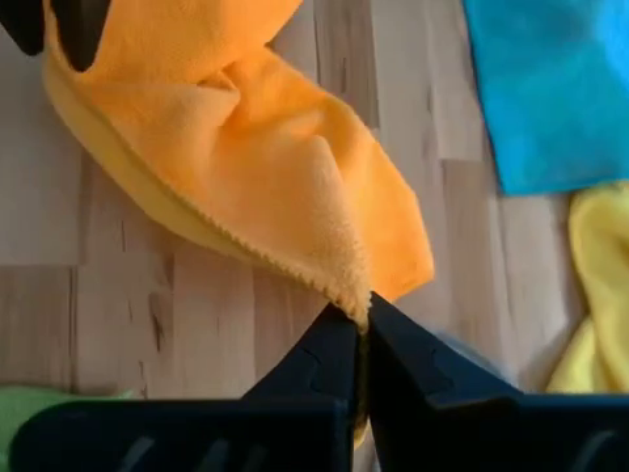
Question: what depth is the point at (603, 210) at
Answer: 311 millimeters

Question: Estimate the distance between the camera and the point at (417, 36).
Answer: 318 millimeters

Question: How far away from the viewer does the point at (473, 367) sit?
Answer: 66 millimeters

